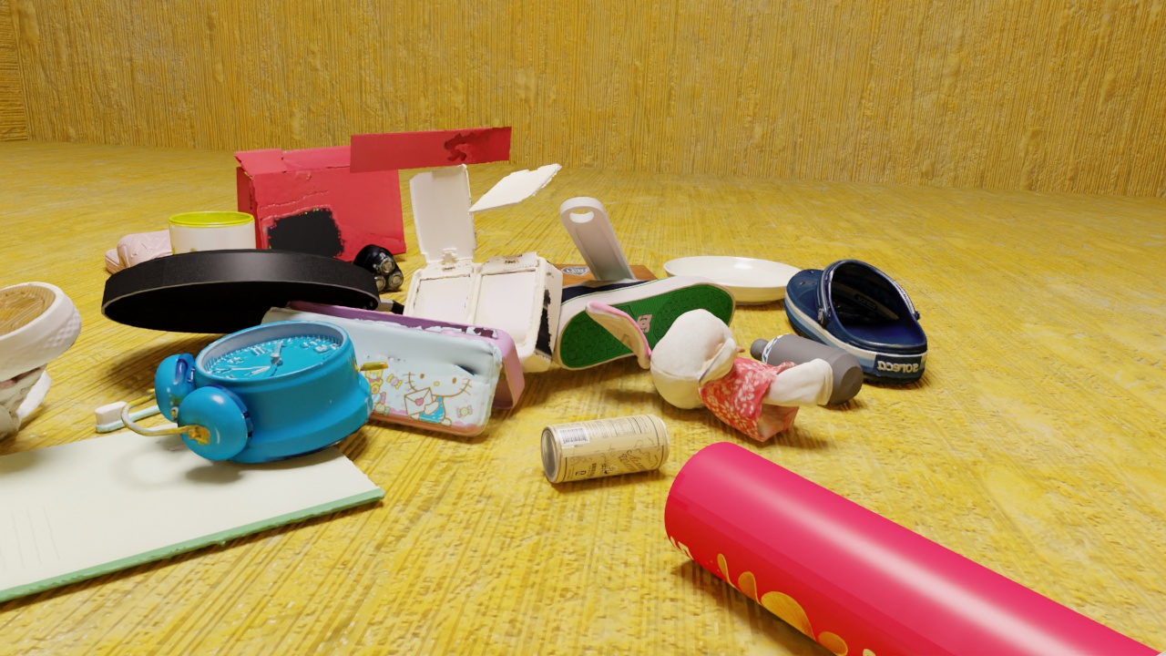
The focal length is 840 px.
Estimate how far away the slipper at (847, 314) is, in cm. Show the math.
Edge pixels: (790, 278), (925, 367)
Physical span across the line of sight ≈ 16.6 cm
Apparent span = sqrt((925 - 790)^2 + (367 - 278)^2) = 162 px
Depth = focal length * physical span / apparent span = 840 * 16.6 / 162 = 86.1 cm
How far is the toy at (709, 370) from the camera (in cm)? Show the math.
Edge pixels: (589, 303), (826, 405)
Physical span across the line of sight ≈ 20.6 cm
Apparent span = sqrt((826 - 589)^2 + (405 - 303)^2) = 258 px
Depth = focal length * physical span / apparent span = 840 * 20.6 / 258 = 67.1 cm
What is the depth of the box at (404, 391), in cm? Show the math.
Edge pixels: (261, 321), (519, 363)
Physical span across the line of sight ≈ 20.6 cm
Apparent span = sqrt((519 - 261)^2 + (363 - 321)^2) = 261 px
Depth = focal length * physical span / apparent span = 840 * 20.6 / 261 = 66.3 cm
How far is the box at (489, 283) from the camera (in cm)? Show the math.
Edge pixels: (417, 173), (551, 367)
Physical span across the line of sight ≈ 20.0 cm
Apparent span = sqrt((551 - 417)^2 + (367 - 173)^2) = 236 px
Depth = focal length * physical span / apparent span = 840 * 20.0 / 236 = 71.2 cm
